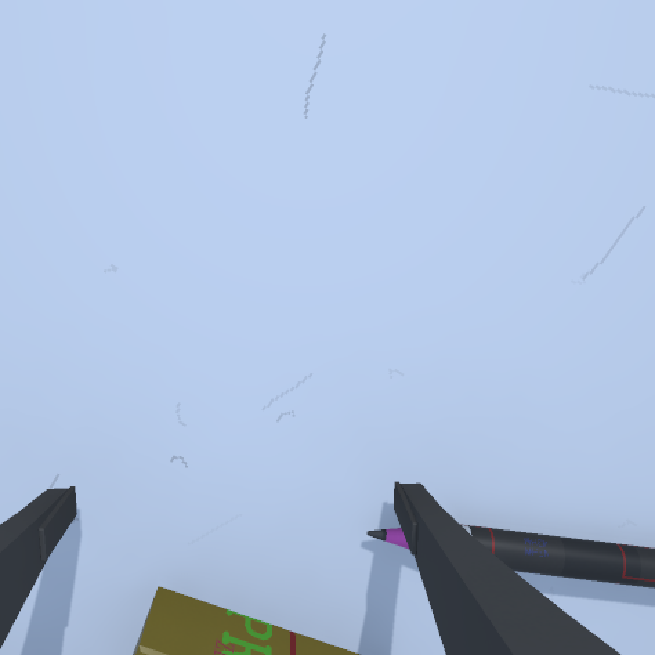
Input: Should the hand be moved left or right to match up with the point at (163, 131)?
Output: left
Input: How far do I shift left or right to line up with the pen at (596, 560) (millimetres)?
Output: 81 to the right
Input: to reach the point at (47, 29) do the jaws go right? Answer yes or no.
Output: No.
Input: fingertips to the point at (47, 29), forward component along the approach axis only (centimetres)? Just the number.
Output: 0.6
